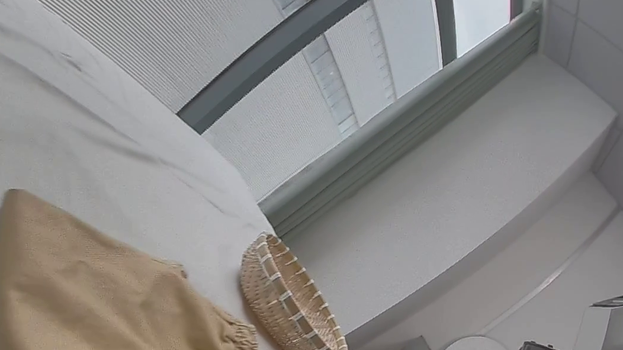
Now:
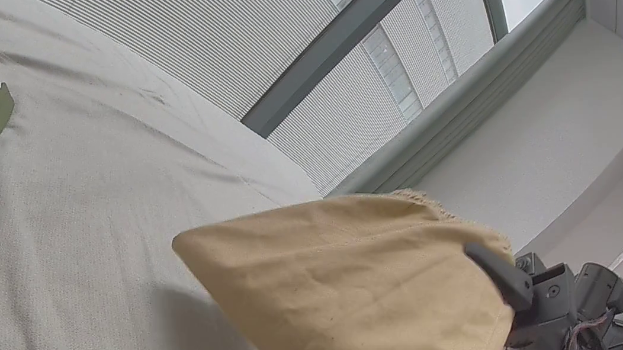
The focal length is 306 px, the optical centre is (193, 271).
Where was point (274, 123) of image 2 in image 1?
[208, 121]
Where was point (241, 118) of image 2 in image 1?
[176, 111]
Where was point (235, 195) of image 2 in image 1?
[144, 177]
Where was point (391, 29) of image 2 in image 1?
[335, 41]
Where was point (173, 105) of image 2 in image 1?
[91, 77]
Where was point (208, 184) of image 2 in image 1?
[107, 158]
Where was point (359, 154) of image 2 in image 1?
[291, 164]
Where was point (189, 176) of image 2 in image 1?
[82, 144]
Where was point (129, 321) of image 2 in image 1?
out of view
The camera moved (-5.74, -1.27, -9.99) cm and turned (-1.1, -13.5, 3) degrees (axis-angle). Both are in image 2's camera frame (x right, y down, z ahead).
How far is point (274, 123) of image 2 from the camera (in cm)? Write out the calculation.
Match in image 1: (208, 121)
Lens distortion: too large to triangulate
Depth by eye ≈ 135.2 cm
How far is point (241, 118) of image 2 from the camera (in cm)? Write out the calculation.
Match in image 1: (176, 111)
Lens distortion: too large to triangulate
Depth by eye ≈ 143.0 cm
